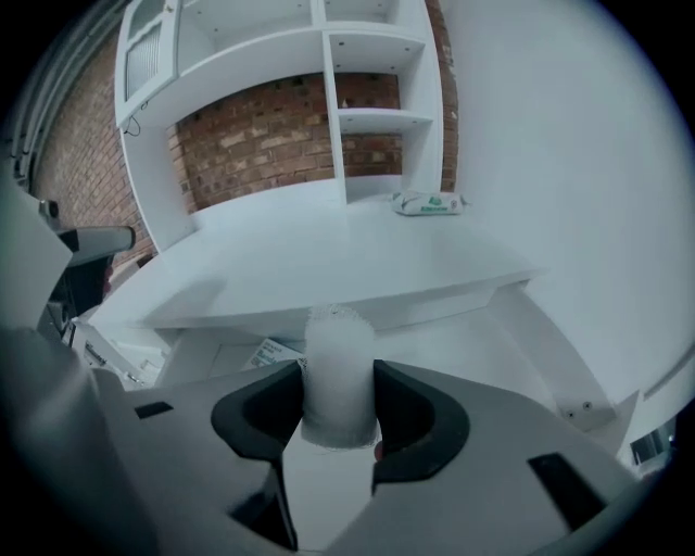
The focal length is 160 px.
> If I'm looking through this camera, how far away is pixel (274, 305)? Tell me briefly.
Roughly 6.2 inches from the viewpoint.
> How far away from the viewer does pixel (447, 189) sit? Tell me briefly.
It's 26.7 inches away.
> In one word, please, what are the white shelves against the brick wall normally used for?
Storage
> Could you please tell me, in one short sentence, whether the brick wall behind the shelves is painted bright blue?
No, the bricks are reddish-brown.
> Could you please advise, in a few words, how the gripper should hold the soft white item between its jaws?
Gently, without squashing it.
